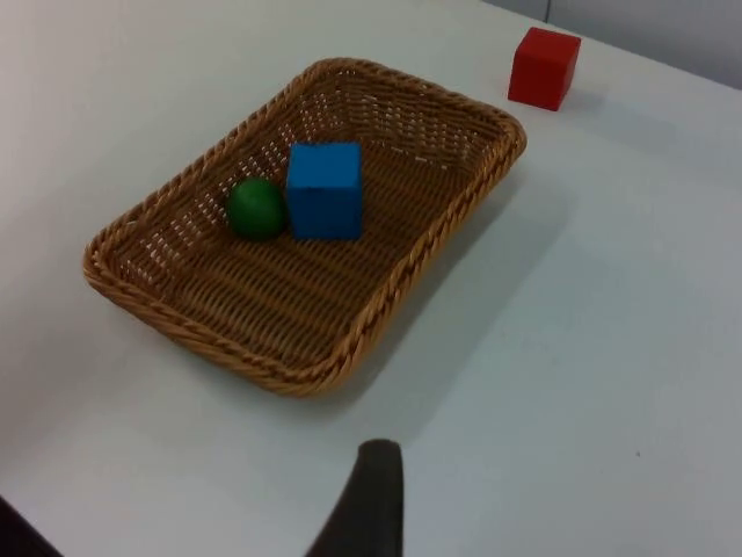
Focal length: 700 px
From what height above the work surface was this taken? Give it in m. 0.386 meters
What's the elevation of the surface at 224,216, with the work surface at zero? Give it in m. 0.024 meters
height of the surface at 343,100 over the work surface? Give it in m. 0.040 meters
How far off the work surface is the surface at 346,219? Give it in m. 0.037 meters
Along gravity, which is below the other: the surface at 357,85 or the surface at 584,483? The surface at 584,483
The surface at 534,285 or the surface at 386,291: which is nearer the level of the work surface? The surface at 534,285
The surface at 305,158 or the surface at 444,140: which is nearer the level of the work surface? The surface at 444,140
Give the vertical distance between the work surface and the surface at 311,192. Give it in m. 0.062 meters
